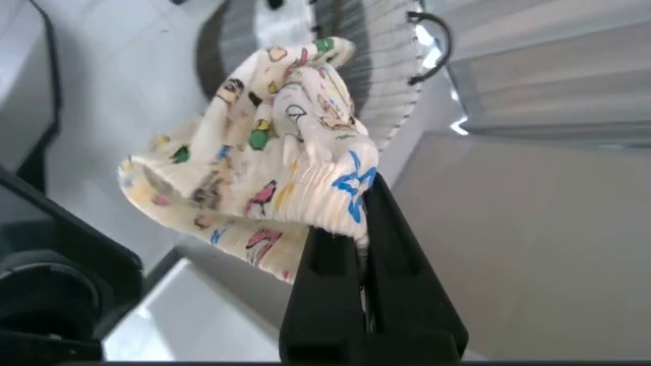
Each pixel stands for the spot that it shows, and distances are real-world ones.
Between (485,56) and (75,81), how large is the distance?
134.7 centimetres

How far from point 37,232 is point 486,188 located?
1.216 m

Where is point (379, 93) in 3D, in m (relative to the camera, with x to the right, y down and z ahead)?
(0.131, -0.210, 0.759)

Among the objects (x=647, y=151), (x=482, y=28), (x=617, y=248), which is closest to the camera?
(x=617, y=248)

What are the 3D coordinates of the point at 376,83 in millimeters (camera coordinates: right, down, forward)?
(127, -236, 775)

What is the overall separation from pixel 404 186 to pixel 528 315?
637mm

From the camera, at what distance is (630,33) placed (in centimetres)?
99.9

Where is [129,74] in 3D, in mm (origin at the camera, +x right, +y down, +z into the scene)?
(-443, -251, 747)

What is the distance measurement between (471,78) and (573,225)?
803 mm

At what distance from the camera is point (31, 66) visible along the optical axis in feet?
2.112

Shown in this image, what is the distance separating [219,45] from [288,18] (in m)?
0.260

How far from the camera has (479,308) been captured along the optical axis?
3.033 ft

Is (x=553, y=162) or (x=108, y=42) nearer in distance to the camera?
(x=108, y=42)

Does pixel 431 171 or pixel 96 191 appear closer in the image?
pixel 96 191

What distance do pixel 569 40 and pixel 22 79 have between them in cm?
150.8

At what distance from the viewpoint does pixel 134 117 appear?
2.500 feet

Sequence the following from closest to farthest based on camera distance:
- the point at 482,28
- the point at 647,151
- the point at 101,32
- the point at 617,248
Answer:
the point at 101,32 → the point at 617,248 → the point at 647,151 → the point at 482,28

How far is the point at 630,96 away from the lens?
45.27 inches

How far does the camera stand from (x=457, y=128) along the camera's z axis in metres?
1.639

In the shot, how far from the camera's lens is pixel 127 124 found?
0.755m

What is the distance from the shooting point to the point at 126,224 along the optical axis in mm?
780

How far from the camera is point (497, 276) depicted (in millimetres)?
957
